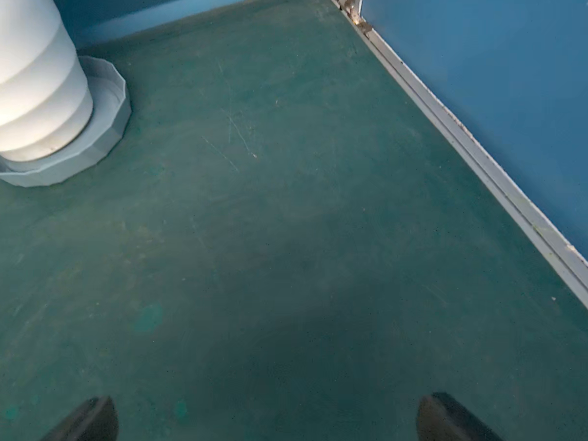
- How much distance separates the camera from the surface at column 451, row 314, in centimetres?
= 20.0
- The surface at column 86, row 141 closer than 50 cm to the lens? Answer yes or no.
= yes
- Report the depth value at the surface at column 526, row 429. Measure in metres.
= 0.169
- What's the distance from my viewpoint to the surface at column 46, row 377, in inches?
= 6.8
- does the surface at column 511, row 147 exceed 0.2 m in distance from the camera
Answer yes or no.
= yes
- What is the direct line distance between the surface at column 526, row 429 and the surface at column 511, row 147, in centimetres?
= 20.3
